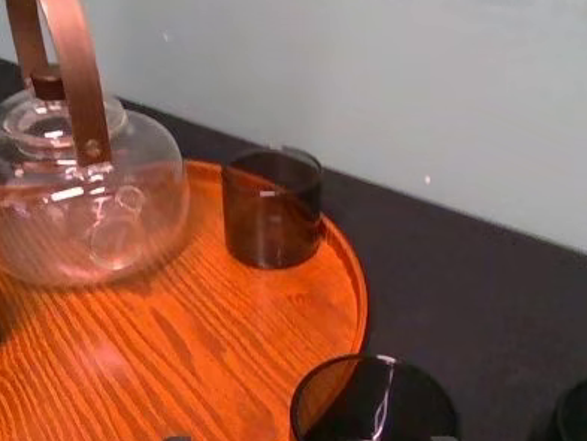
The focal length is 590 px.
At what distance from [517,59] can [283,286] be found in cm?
22.4

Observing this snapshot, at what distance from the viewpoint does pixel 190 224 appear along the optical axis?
1.443 ft

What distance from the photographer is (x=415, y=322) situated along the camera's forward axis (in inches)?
13.93

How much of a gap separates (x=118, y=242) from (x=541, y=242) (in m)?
0.30

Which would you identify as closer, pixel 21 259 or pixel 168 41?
pixel 21 259

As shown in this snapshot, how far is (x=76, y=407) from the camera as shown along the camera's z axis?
29.0cm

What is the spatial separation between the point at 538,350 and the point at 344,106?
267 mm

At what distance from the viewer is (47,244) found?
35.0cm

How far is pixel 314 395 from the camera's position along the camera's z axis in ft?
0.81

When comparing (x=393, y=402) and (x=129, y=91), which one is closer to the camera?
(x=393, y=402)

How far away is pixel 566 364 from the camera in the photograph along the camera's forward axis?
0.33m

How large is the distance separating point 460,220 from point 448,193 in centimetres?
3.3

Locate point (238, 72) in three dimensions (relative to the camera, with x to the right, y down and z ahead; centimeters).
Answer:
(-5.2, -13.9, 57.1)

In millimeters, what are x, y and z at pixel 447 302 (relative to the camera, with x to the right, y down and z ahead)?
(98, 53, 372)

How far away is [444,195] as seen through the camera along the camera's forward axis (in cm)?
48.8

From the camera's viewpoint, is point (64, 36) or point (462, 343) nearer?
point (64, 36)

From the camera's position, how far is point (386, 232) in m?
0.44

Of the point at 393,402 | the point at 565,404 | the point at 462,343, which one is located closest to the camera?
the point at 565,404

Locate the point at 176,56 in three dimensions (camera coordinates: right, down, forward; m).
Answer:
(-0.118, -0.165, 0.613)

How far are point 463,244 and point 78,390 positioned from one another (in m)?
0.28

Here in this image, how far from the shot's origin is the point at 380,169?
0.52 meters

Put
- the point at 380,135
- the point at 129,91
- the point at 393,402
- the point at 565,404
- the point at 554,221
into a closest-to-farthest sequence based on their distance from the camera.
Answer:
the point at 565,404 < the point at 393,402 < the point at 554,221 < the point at 380,135 < the point at 129,91

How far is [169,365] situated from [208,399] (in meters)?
0.04
